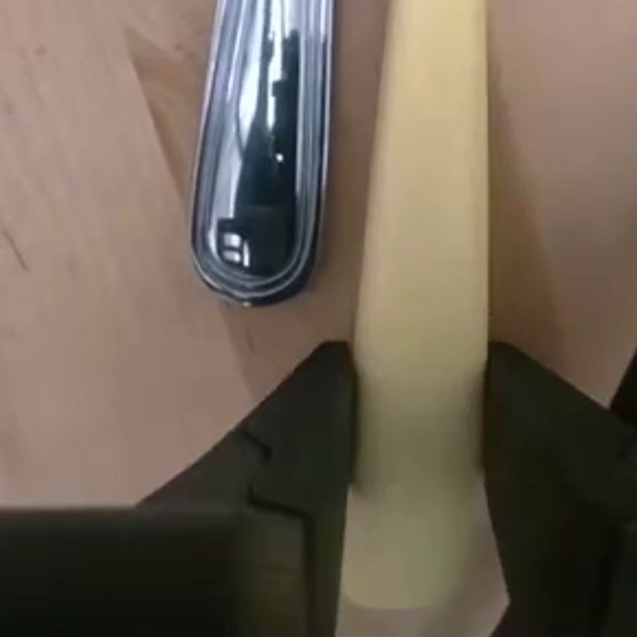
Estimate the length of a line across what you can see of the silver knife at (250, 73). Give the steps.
True span ≈ 1.7 cm
Edges: (207, 70), (330, 81)
Span in the image = √((330 − 207)² + (81 − 70)²) = 123 px
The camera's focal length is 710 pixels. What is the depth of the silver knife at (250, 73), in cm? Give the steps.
Distance from the camera = focal length × true span ÷ span in the image = 710 × 1.7 ÷ 123 = 9.8 cm
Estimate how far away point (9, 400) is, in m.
0.11
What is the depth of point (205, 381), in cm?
11.1
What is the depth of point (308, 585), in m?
0.06
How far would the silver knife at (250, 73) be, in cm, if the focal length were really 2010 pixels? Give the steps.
Distance from the camera = focal length × true span ÷ span in the image = 2010 × 1.7 ÷ 123 = 27.8 cm
